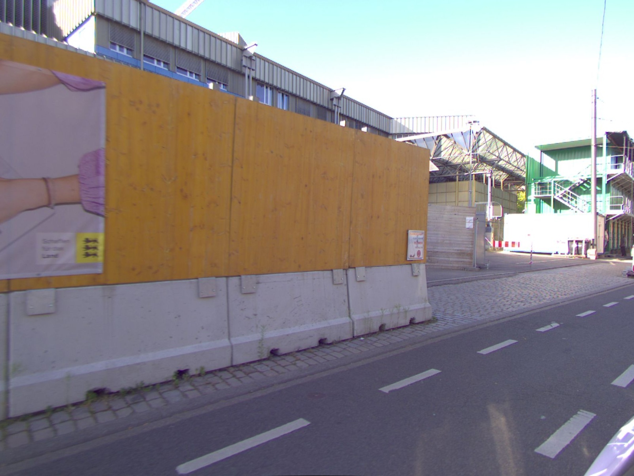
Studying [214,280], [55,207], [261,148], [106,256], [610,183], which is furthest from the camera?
[610,183]

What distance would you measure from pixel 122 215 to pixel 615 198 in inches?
1422

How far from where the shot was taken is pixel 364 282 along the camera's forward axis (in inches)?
240

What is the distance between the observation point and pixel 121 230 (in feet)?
12.6

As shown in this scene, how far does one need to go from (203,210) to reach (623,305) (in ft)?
31.0

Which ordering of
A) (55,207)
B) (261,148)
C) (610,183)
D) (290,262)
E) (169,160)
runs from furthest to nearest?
(610,183), (290,262), (261,148), (169,160), (55,207)

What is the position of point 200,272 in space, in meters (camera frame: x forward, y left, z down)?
(4.38, 1.30, 0.37)

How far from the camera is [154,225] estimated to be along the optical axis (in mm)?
4037

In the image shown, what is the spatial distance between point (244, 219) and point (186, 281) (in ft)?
3.21

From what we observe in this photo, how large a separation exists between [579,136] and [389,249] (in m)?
30.3

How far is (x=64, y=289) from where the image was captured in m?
3.55

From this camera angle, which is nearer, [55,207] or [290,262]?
[55,207]

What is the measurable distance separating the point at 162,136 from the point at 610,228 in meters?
34.2

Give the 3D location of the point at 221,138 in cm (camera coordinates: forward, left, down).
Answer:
(442, 108, -108)

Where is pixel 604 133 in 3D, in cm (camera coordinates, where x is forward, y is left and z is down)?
(2829, -2078, -728)

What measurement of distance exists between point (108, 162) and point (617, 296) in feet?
39.2

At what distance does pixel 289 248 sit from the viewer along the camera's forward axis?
5.20 m

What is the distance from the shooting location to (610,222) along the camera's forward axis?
30108 mm

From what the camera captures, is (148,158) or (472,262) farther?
(472,262)

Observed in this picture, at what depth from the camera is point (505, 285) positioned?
11.9 metres

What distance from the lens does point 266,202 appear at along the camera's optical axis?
4902 mm

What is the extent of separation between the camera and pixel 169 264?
416 centimetres

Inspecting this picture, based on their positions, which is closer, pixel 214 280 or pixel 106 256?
pixel 106 256
